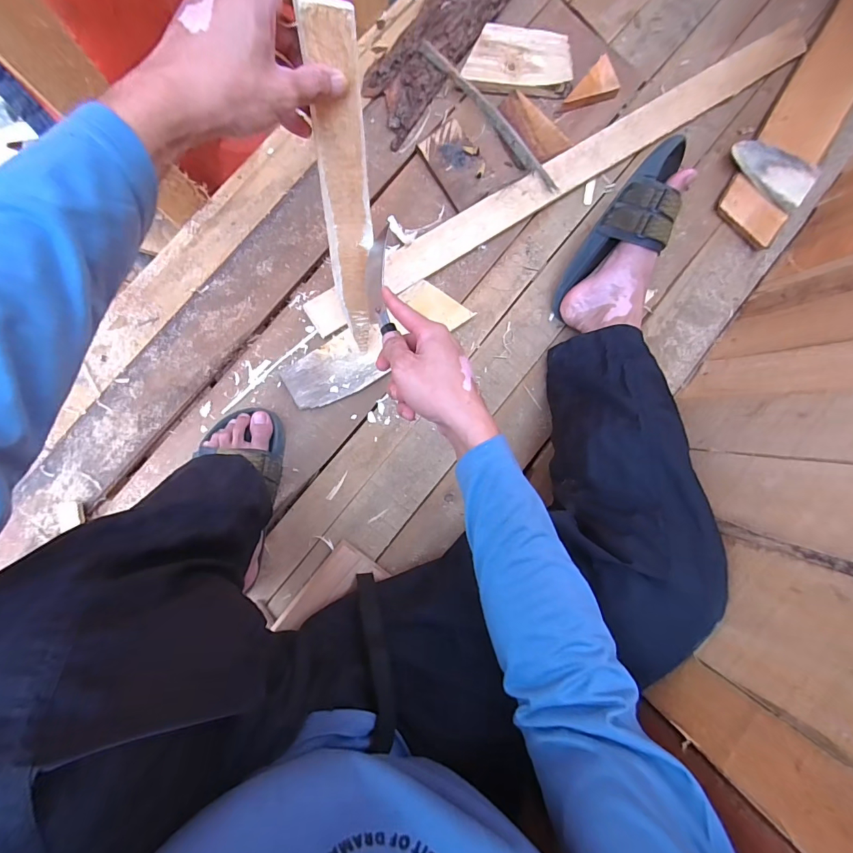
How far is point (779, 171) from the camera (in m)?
0.687
